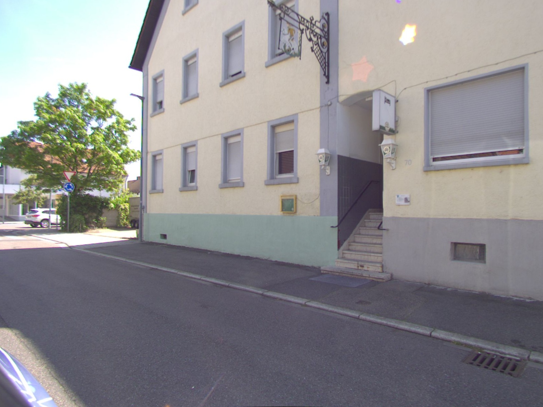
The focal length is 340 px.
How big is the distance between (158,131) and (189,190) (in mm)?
3750

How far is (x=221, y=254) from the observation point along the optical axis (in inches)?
429

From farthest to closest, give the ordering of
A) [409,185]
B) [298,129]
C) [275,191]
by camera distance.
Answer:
[275,191]
[298,129]
[409,185]

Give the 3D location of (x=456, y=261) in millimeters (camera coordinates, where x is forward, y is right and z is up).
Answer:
(6029, 3369, -1031)

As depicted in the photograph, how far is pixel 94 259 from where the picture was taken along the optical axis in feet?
35.6

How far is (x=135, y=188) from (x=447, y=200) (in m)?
53.4

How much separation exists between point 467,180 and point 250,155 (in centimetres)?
610

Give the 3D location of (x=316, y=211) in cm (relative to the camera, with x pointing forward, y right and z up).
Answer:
(840, 113, -20)

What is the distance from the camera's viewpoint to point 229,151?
11.4 m

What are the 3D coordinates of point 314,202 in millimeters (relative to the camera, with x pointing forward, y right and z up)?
(8467, 1090, 21)

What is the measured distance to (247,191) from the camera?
1039 cm

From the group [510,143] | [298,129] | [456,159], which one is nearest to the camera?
[510,143]

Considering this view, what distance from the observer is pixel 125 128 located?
88.9 ft

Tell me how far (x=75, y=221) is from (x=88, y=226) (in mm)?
1883

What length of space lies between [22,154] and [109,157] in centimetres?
525

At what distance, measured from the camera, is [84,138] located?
25.7 m

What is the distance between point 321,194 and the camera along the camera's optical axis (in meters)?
8.24

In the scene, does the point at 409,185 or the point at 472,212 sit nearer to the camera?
the point at 472,212

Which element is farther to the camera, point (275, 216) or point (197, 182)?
point (197, 182)

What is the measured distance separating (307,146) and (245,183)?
260 centimetres

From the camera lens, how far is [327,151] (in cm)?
790

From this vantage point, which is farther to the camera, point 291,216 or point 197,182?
point 197,182

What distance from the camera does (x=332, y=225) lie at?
801cm
